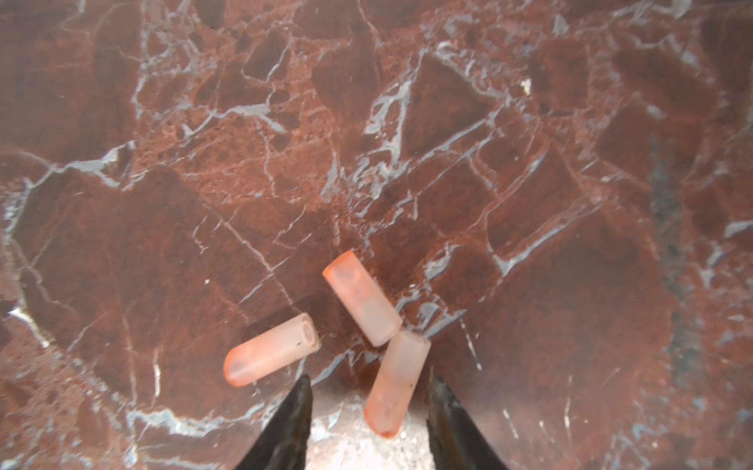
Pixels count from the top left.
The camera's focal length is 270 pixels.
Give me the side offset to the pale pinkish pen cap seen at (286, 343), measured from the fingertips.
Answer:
For the pale pinkish pen cap seen at (286, 343): 3.1 cm to the left.
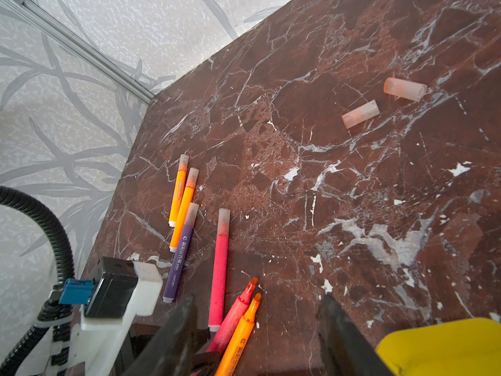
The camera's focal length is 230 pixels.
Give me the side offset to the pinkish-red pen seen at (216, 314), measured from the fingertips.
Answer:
For the pinkish-red pen seen at (216, 314): 4.1 cm to the left.
